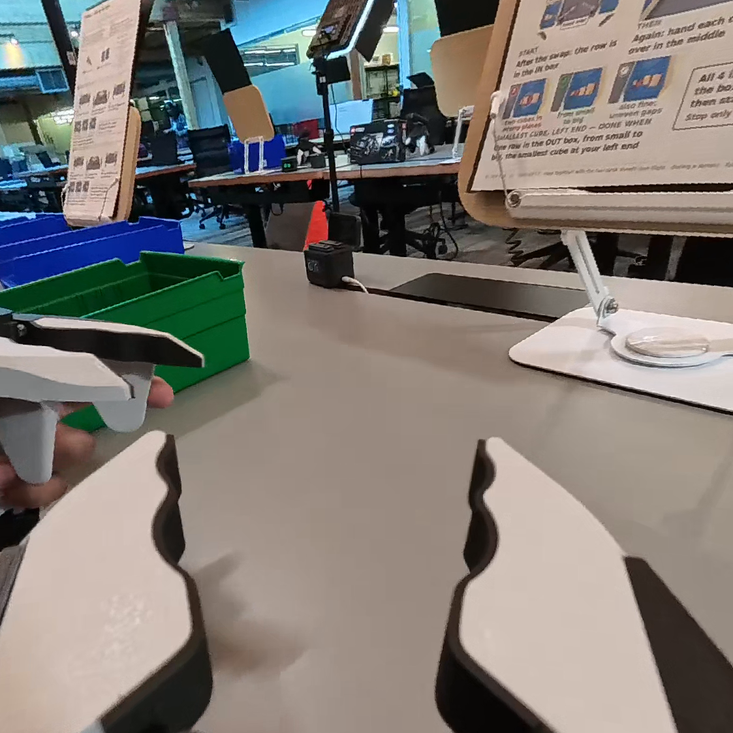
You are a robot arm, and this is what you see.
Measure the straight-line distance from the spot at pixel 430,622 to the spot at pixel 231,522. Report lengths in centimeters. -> 14.9
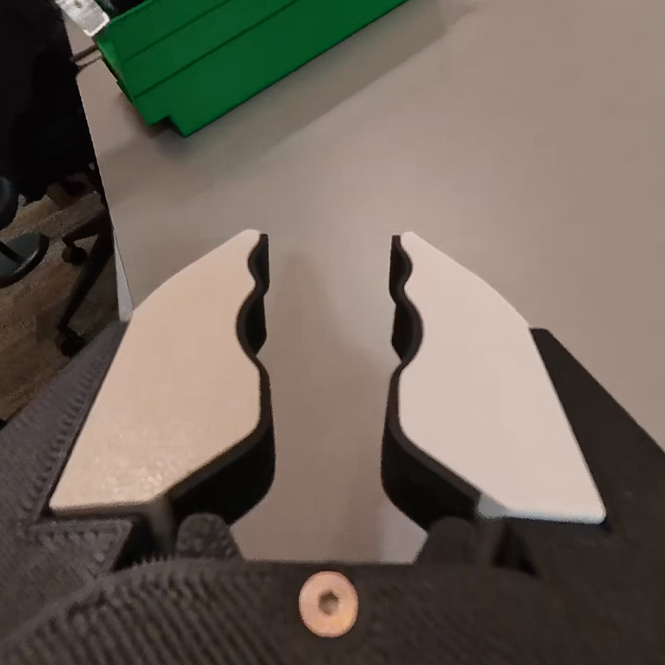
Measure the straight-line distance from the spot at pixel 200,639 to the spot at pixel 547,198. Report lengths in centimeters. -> 24.1
